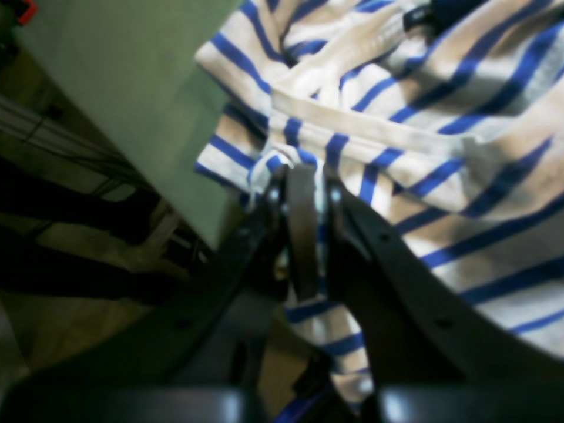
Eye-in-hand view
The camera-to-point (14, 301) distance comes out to 1.48 m.
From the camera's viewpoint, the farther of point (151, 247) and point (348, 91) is point (151, 247).
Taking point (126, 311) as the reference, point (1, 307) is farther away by 0.26 m.
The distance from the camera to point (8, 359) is 1.36 m.
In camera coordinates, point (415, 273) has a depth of 0.07 m.
